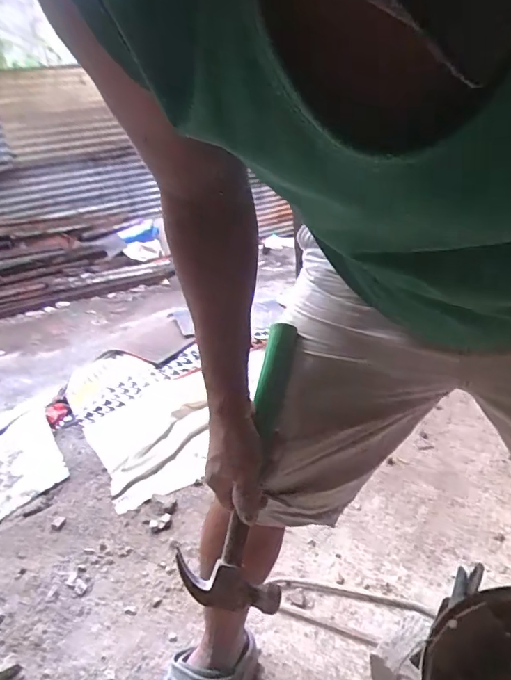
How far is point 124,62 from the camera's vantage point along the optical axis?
25.2cm

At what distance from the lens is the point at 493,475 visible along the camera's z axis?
4.075ft

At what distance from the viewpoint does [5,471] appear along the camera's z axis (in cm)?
145.1

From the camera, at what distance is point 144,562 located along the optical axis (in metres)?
1.06

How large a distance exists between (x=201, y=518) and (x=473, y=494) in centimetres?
67.2

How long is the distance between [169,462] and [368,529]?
1.886 ft

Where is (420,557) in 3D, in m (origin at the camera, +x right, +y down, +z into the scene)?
(0.351, 0.465, 1.031)

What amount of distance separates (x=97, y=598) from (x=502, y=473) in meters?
1.01

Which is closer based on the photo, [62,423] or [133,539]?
[133,539]

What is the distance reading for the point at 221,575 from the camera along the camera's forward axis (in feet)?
1.68

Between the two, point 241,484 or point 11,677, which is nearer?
point 241,484

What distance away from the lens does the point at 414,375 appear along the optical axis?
0.52 meters

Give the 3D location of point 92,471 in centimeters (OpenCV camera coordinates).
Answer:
(-46.2, 37.1, 136.9)

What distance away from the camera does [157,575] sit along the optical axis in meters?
1.03

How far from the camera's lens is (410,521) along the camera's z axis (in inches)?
44.40

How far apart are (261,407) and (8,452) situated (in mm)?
1317

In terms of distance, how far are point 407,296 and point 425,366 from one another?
155mm

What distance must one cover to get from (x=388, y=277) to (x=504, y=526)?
97.8 cm

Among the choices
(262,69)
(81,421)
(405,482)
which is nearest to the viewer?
(262,69)

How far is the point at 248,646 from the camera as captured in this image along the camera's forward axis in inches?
32.17

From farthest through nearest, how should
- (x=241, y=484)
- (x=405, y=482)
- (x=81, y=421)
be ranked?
(x=81, y=421)
(x=405, y=482)
(x=241, y=484)

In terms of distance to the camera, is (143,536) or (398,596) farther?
(143,536)

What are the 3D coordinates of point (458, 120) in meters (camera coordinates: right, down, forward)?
(0.095, -0.103, 0.226)
